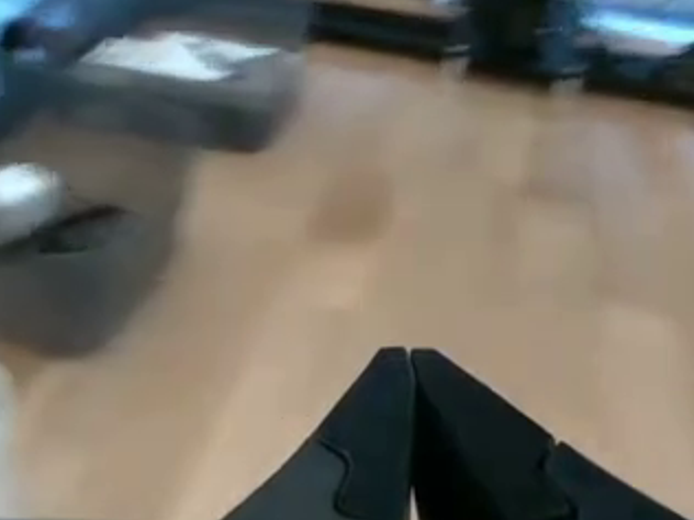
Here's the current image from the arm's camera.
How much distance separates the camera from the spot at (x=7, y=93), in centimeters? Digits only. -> 47
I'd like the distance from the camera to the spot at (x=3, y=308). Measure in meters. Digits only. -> 0.35
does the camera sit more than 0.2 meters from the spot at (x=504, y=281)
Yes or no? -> Yes.
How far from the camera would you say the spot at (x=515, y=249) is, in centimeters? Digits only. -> 47
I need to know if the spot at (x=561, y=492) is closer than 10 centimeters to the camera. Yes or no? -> Yes.
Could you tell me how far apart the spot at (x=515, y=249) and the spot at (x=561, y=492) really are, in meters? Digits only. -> 0.42
